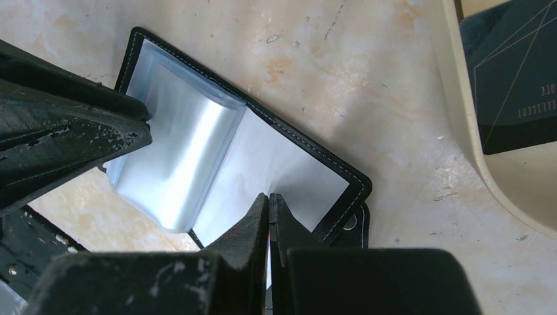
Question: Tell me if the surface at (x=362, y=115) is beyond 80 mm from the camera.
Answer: yes

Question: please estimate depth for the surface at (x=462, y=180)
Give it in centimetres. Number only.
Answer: 12.4

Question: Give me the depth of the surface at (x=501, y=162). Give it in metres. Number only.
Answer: 0.111

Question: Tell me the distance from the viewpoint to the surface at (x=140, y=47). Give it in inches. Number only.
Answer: 6.4

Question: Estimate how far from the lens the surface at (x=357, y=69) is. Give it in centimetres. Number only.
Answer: 12.8

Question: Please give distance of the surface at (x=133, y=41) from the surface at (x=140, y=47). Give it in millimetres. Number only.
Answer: 6

